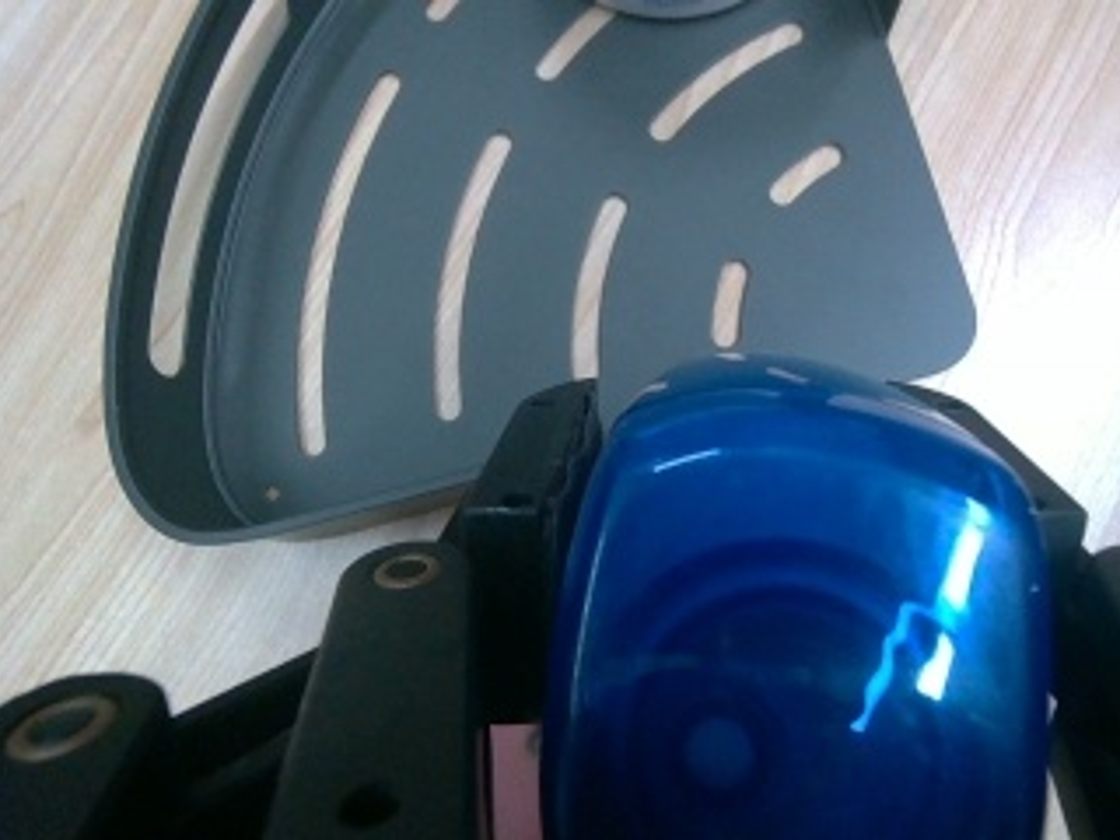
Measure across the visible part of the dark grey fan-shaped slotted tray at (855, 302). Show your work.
Actual span ~ 22.0 cm
Edges: (112, 300), (903, 104)
Apparent span = sqrt((903 - 112)**2 + (300 - 104)**2) = 815 px
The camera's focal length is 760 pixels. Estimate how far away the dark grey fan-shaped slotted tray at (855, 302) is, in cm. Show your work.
Depth = focal length * actual span / apparent span = 760 * 22.0 / 815 = 20.5 cm
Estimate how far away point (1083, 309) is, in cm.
21.7
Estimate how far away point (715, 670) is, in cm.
6.6
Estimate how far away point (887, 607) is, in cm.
6.6
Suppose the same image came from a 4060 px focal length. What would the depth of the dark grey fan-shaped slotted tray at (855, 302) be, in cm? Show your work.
Depth = focal length * actual span / apparent span = 4060 * 22.0 / 815 = 109.6 cm
